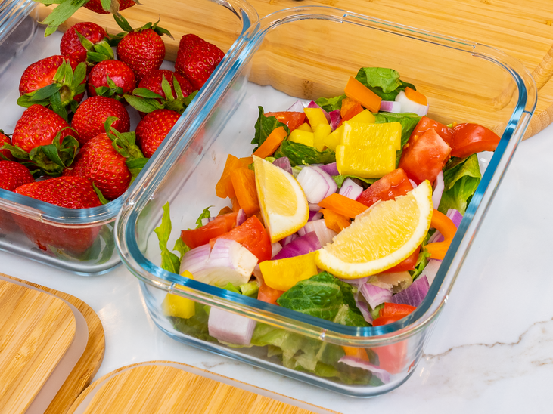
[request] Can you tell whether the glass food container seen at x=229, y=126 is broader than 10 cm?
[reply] yes
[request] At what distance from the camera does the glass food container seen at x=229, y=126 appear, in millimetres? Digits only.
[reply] 756
